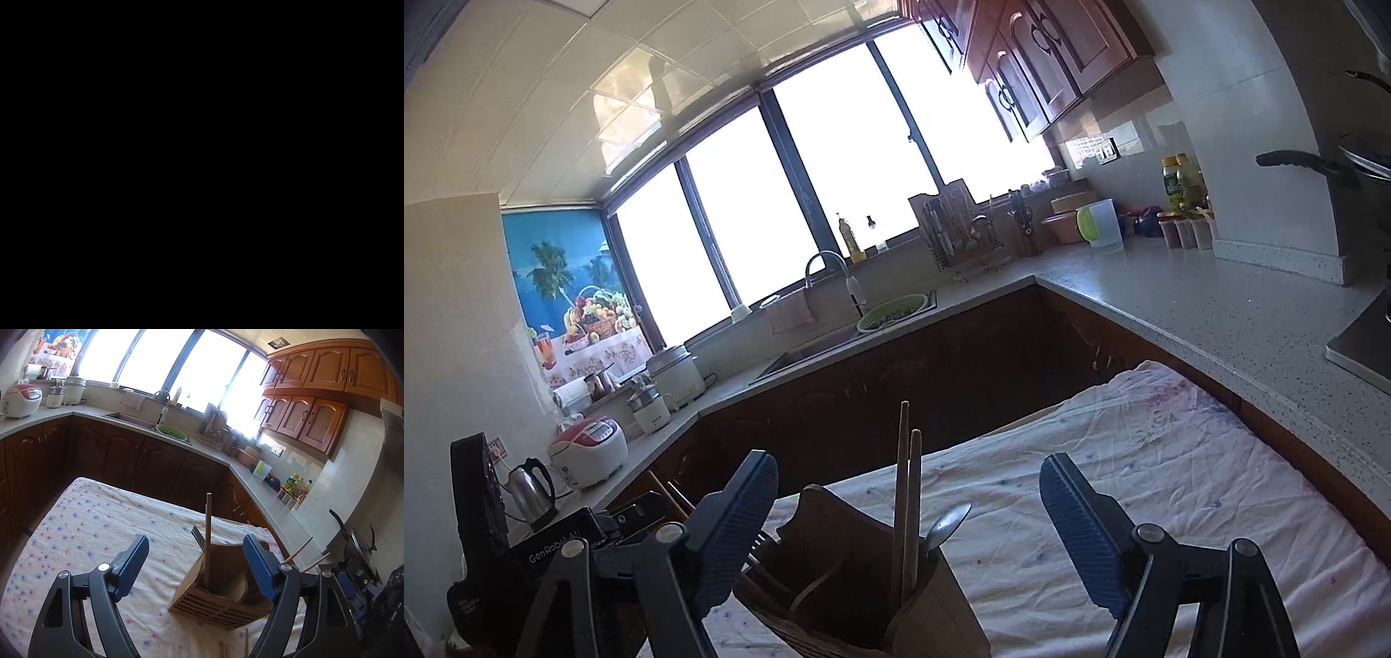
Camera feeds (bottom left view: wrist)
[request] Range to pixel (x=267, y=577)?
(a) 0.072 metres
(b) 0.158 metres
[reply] (a) 0.072 metres
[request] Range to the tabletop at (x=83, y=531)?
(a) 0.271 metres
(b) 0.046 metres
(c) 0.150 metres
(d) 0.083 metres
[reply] (a) 0.271 metres
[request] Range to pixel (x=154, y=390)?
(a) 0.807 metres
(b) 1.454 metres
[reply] (b) 1.454 metres
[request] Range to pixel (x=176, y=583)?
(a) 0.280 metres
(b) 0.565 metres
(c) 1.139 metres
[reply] (a) 0.280 metres
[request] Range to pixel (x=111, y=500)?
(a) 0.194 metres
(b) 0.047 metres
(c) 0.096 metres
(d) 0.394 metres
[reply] (d) 0.394 metres
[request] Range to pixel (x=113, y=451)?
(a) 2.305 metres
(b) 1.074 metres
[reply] (b) 1.074 metres
